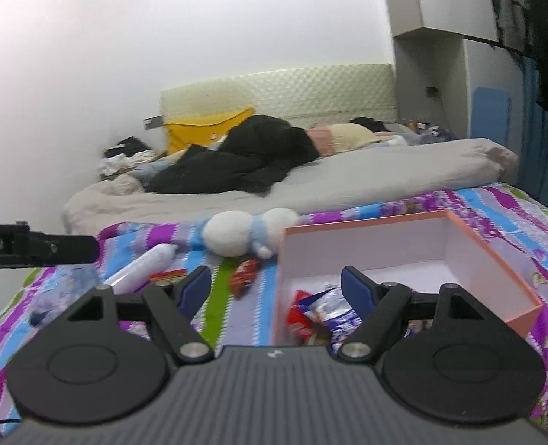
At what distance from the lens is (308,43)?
1740mm

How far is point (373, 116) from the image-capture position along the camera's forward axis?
6.190 ft

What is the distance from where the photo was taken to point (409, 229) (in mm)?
488

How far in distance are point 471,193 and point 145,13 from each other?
2.480 meters

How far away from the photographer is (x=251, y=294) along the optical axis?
523mm

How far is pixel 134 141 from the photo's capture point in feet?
6.498

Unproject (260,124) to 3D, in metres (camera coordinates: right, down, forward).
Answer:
(-0.053, -0.390, 1.051)

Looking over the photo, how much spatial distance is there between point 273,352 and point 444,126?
236.7 cm

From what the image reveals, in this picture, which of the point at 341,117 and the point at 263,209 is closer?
the point at 263,209

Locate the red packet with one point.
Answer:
(246, 272)

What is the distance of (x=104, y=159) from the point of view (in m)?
1.714

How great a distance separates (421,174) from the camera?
0.781 meters

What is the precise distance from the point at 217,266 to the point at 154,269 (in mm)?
152

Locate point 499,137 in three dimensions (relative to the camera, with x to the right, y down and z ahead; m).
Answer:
(1.424, -0.506, 1.245)

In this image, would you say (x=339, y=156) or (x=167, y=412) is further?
(x=339, y=156)

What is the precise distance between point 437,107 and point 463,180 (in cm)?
149.3

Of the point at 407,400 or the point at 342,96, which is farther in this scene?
the point at 342,96

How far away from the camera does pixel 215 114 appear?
1.874m
